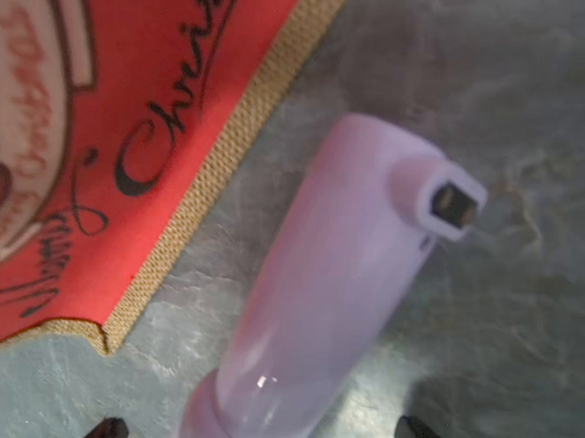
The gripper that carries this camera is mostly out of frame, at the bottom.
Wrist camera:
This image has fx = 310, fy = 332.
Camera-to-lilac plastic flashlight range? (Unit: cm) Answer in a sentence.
The lilac plastic flashlight sits about 6.5cm away.
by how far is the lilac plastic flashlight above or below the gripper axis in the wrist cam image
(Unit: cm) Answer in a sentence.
Shift 6.9cm up to line up.
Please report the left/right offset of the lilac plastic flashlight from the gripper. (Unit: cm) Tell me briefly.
2.5cm to the right.
